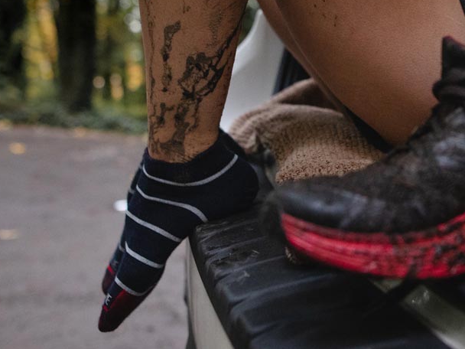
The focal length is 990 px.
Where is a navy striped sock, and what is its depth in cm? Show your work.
Pixel: (171, 219)
Endpoints: (98, 327), (234, 143)
Apparent span = √((234 − 98)² + (327 − 143)²) = 229 px
Actual span ≈ 20.5 cm
Distance from the camera = focal length × actual span / apparent span = 990 × 20.5 / 229 = 88.6 cm
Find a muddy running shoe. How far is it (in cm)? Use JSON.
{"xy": [451, 170], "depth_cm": 66.8}
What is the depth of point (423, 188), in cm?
66.5
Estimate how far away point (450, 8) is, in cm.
83.6
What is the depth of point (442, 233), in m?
0.658
